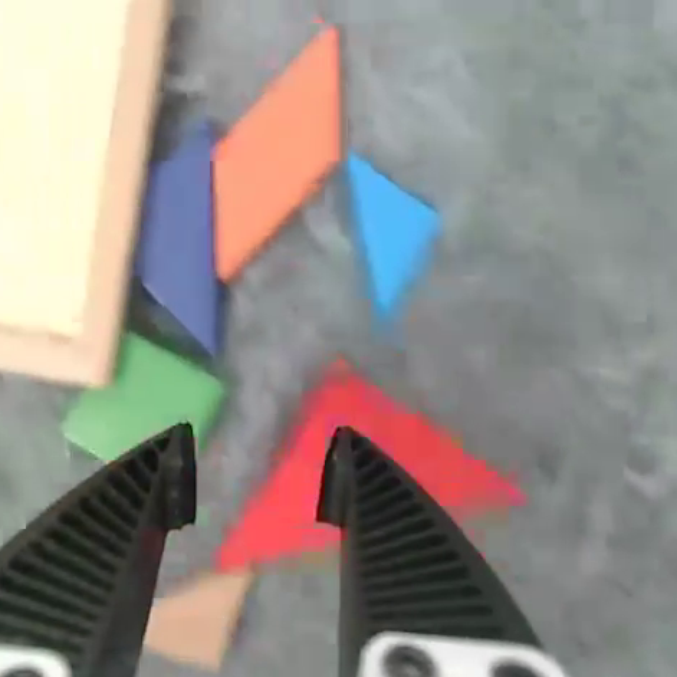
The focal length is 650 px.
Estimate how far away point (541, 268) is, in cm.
20.0
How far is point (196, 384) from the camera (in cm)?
18.0
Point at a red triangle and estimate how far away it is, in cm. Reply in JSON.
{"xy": [414, 449], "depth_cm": 19.3}
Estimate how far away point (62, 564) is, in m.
0.088
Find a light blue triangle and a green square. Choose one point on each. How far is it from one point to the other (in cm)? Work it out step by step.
Light blue triangle: at (390, 232), depth ≈ 18.6 cm
Green square: at (140, 410), depth ≈ 18.0 cm
Gap in the image plane ≈ 8.7 cm
Depth gap = 18.6 - 18.0 = 0.6 cm
Straight-line distance = sqrt(gap in the image plane^2 + depth gap^2) = sqrt(8.7^2 + 0.6^2) = 8.7 cm
